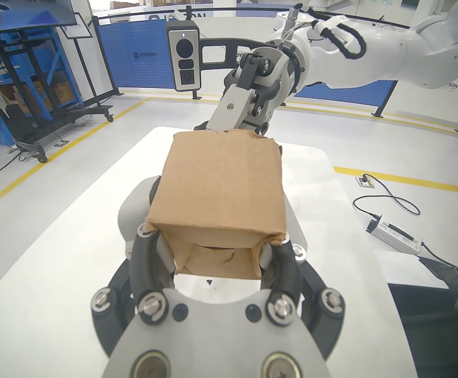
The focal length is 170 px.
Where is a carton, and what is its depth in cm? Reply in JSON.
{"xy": [218, 187], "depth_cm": 9.7}
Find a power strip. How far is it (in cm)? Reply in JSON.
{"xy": [394, 234], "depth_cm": 93.6}
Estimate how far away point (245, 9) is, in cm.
206.1
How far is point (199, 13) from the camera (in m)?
2.145
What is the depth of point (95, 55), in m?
2.521
